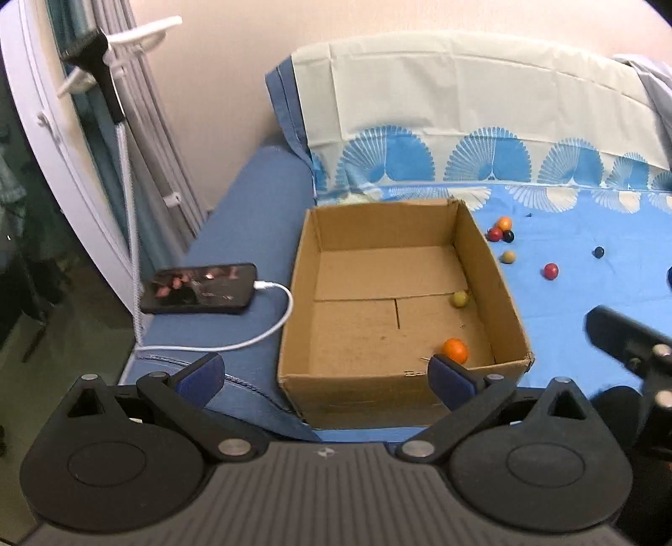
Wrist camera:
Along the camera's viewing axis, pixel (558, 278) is 19.9 in out.
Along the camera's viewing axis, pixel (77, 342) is 48.6 in out.
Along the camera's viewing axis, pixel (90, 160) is 27.0 in out.
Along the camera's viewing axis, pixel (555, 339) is 16.4 in out.
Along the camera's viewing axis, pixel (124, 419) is 2.4 in out.
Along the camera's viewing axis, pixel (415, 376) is 11.8 in out.
